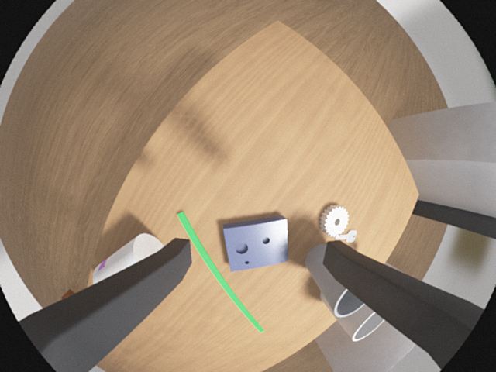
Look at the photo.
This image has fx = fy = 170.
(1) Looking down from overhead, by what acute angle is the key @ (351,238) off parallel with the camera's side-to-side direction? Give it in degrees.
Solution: 9
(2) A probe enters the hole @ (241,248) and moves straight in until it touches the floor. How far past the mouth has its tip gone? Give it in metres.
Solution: 0.006
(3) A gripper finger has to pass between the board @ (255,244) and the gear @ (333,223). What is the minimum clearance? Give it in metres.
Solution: 0.057
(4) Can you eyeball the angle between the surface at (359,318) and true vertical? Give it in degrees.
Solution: 0
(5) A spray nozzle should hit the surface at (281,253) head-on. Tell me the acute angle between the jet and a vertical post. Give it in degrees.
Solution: 0
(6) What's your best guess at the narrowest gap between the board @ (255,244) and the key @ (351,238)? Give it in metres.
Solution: 0.086
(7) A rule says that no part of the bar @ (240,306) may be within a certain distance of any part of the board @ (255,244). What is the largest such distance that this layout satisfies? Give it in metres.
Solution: 0.018
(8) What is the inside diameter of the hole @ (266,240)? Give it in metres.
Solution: 0.009
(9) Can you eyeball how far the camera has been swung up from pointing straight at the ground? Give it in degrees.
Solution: 10
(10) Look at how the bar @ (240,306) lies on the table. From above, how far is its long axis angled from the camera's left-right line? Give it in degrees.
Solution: 66
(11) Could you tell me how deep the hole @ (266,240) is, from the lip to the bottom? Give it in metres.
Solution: 0.006
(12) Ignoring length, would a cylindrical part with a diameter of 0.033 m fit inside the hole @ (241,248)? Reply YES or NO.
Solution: NO.
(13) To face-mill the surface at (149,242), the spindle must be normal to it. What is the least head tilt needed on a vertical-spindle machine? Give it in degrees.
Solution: 90
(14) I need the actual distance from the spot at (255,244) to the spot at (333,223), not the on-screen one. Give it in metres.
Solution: 0.114
